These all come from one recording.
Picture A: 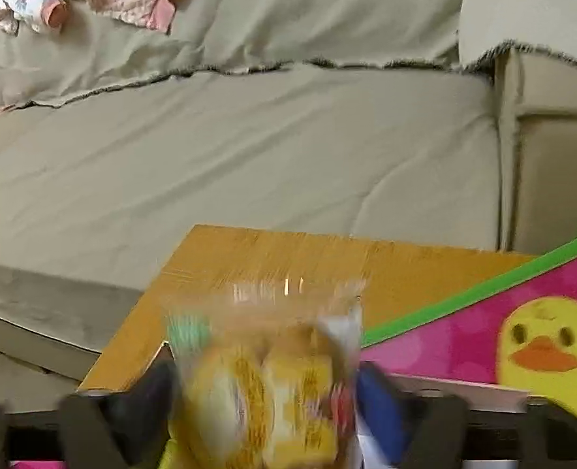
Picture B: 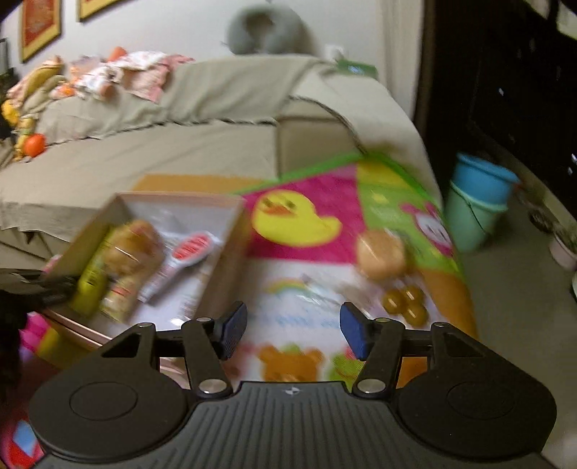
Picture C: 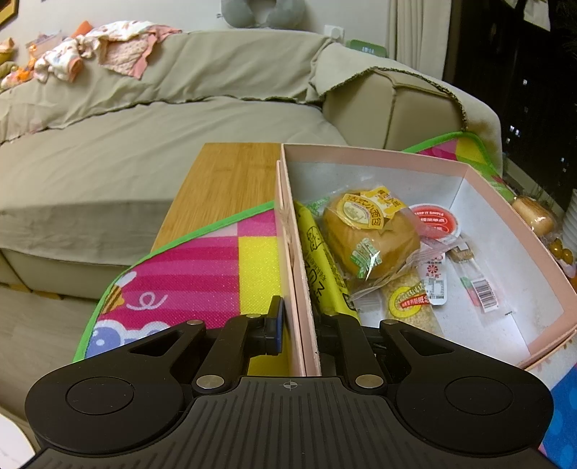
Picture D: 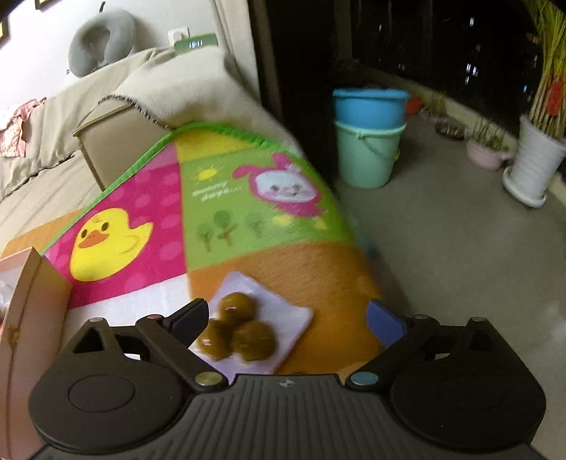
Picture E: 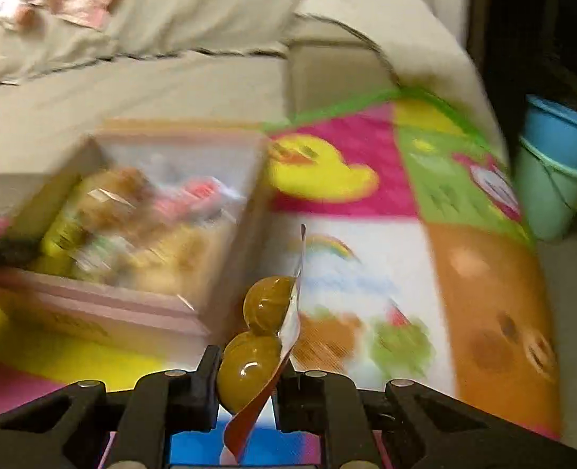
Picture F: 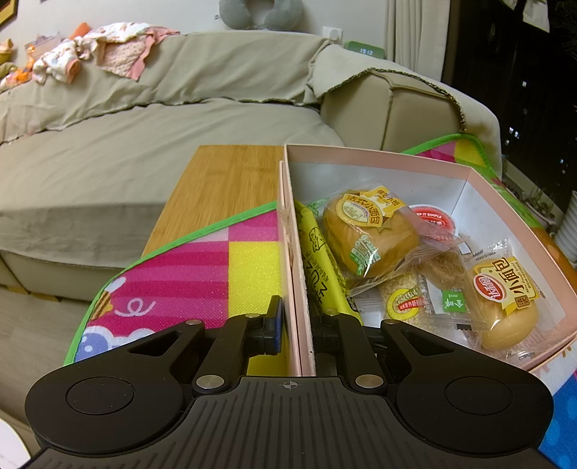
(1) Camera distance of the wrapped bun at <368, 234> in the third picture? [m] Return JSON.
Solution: {"result_m": 0.162}
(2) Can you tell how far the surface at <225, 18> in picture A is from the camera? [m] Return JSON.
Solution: {"result_m": 0.952}
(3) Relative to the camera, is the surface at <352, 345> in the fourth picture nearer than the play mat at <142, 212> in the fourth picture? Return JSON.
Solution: {"result": true}
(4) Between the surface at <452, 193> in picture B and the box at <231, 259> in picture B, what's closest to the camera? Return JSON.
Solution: {"result": "box at <231, 259> in picture B"}
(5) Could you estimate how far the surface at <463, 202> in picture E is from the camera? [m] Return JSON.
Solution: {"result_m": 0.386}
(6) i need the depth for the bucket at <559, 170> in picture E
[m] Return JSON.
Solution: {"result_m": 0.964}
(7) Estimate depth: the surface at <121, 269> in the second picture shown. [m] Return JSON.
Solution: {"result_m": 0.252}
